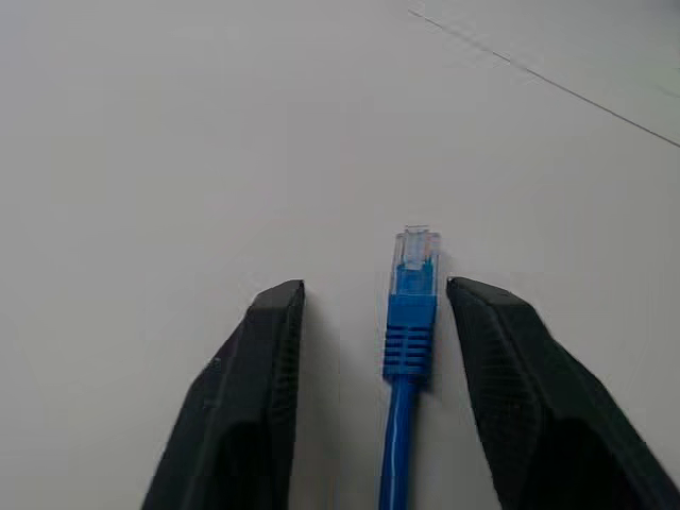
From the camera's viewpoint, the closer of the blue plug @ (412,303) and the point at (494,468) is the point at (494,468).
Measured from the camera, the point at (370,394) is 91 mm away.
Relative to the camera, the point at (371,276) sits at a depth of 108 mm.
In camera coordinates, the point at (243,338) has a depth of 70 mm.
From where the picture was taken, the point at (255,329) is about 72 mm away.
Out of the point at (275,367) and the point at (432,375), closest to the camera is the point at (275,367).
